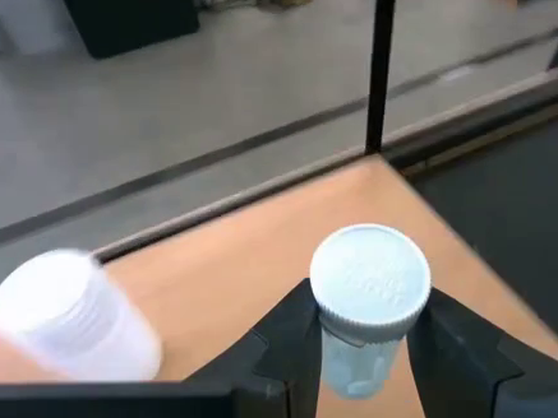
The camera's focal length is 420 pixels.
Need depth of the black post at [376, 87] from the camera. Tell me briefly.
22.1 centimeters from the camera.
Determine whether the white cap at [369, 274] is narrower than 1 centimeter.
no
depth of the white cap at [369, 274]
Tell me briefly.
Roughly 9.3 centimeters from the viewpoint.
